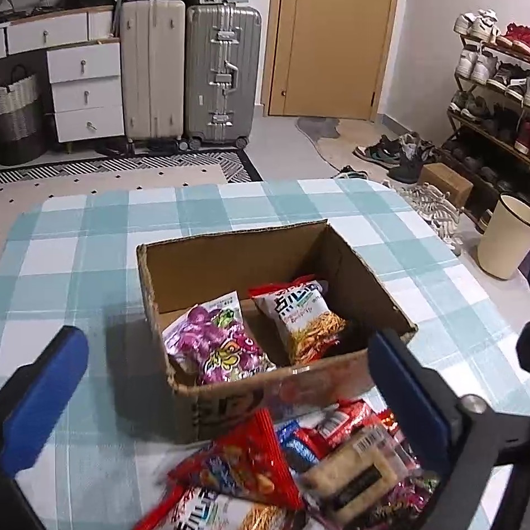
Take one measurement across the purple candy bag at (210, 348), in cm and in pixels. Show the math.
Real span ≈ 6.7 cm
Opposite edges: (180, 364), (246, 330)
Span in pixels = sqrt((246 - 180)^2 + (364 - 330)^2) = 74 px
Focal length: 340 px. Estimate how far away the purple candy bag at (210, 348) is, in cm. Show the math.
Depth = focal length * real span / span in pixels = 340 * 6.7 / 74 = 30.8 cm
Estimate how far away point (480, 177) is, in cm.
139.0
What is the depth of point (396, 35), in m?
2.168
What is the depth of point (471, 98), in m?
1.403
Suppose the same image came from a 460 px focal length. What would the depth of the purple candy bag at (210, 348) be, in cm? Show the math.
Depth = focal length * real span / span in pixels = 460 * 6.7 / 74 = 41.6 cm
